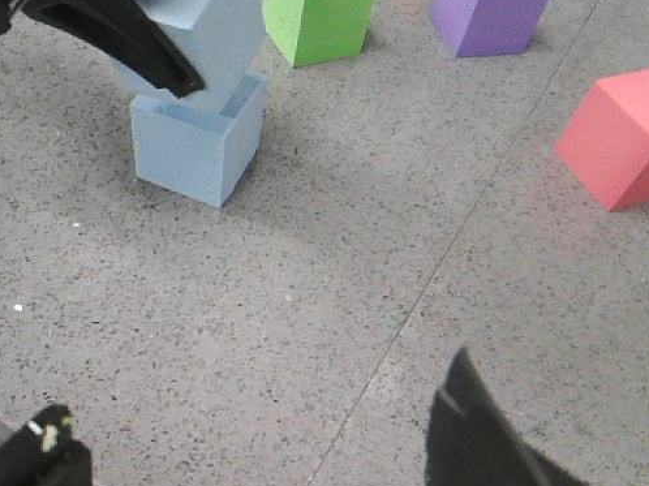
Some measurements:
Relative to where the hand is now, is the green cube at (318, 12) left or right? Answer: right
Advance the TCP 20 cm along its approach direction: would it remain short of the green cube at (318, 12)? Answer: Yes.
How far up or down in the gripper frame must the TCP shift to be aligned with the green cube at (318, 12), in cm? Digits only. Count down as positive. Answer: -8.2
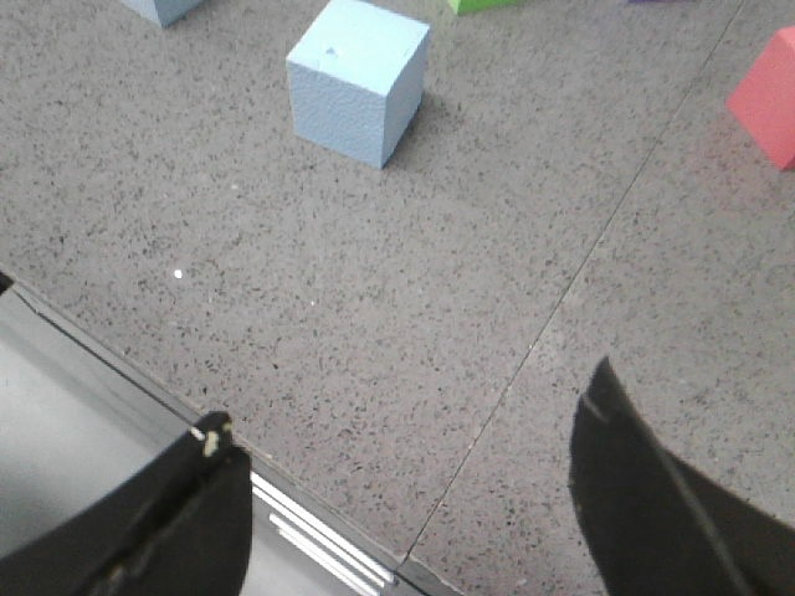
Relative to where the hand is now, is the red cube at (760, 102) left or right? Answer: right
Advance the TCP 70 cm along its approach direction: would it remain short of the red cube at (760, 102)? Answer: No.
How far up or down in the gripper frame must the TCP shift to be aligned with the red cube at (760, 102), in cm? Digits only. Count down as positive. Answer: -4.1
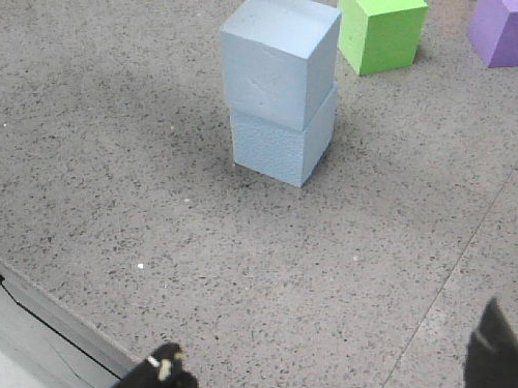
Relative to where the hand is now, is the green cube at (380, 30) left or right? Answer: right
Advance the TCP 20 cm along its approach direction: would it remain short of the green cube at (380, 30)? Answer: Yes.
How far up or down in the gripper frame must the TCP shift to be aligned with the green cube at (380, 30), in cm? Digits only. Count down as positive. Answer: -8.2
